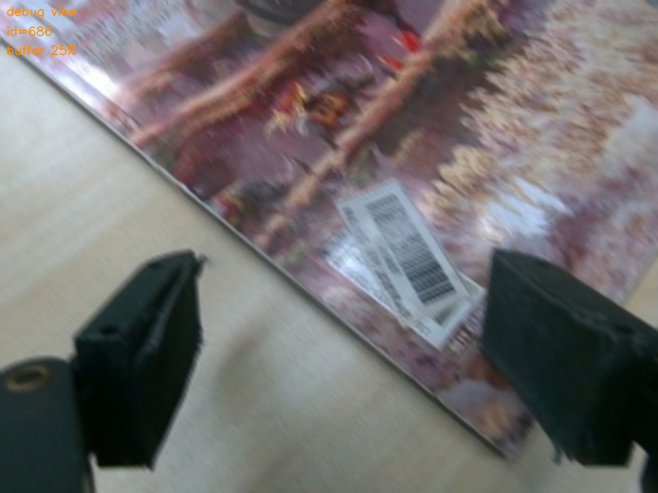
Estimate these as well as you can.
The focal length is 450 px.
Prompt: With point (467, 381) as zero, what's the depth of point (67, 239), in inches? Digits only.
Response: 1.1

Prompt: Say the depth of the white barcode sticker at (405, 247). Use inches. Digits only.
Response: 4.8

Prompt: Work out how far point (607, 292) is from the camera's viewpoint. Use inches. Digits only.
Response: 4.6

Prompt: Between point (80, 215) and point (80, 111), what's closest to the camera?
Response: point (80, 215)

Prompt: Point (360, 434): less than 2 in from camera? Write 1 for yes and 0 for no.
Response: 0

